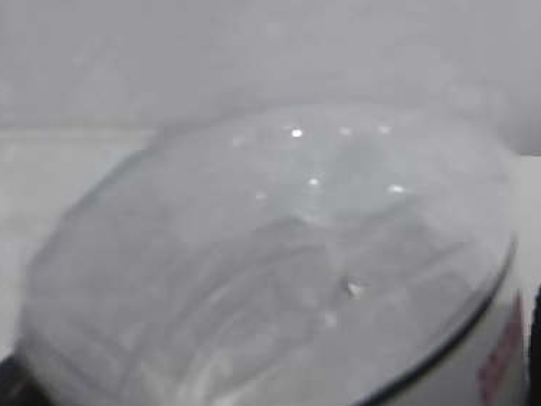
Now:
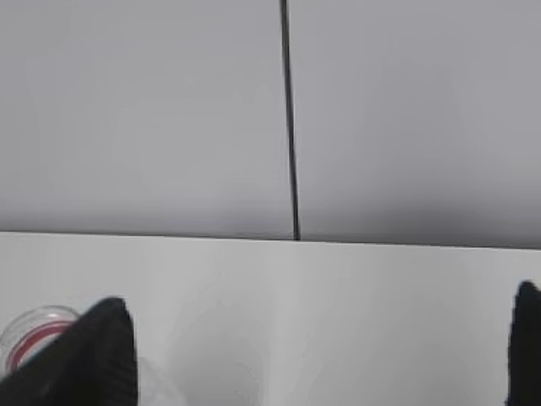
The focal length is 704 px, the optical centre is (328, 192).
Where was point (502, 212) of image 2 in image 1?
out of view
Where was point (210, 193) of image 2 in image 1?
[489, 74]
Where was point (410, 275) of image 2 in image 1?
out of view
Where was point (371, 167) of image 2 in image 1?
out of view
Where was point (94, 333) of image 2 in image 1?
on the gripper
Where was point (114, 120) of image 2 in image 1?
out of view
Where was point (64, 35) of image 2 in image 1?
out of view
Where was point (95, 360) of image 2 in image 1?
on the gripper
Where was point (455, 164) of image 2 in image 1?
out of view
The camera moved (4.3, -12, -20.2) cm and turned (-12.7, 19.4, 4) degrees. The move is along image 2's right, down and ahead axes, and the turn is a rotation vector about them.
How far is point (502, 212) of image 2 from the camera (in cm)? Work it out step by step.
Same point in image 1: out of view, so can't triangulate
Depth by eye: about 51.0 cm
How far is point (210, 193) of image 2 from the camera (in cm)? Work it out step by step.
Same point in image 1: (489, 74)
Lens distortion: small
Corrected for the turn = (489, 74) rotated by (12.7, -19.4, -4) degrees = (235, -96)
Shift in y = -96 - 193 = -289 px
Pixels from centre = -96 - 192 = -288 px
Depth = (focal length * move down - pixels from centre * move ahead) / shift = (704 * (-12) - (-288) * (-20.2)) / (-289) = (-8448 - 5817.6) / (-289) = -14265.6 / (-289) = 49.4 cm
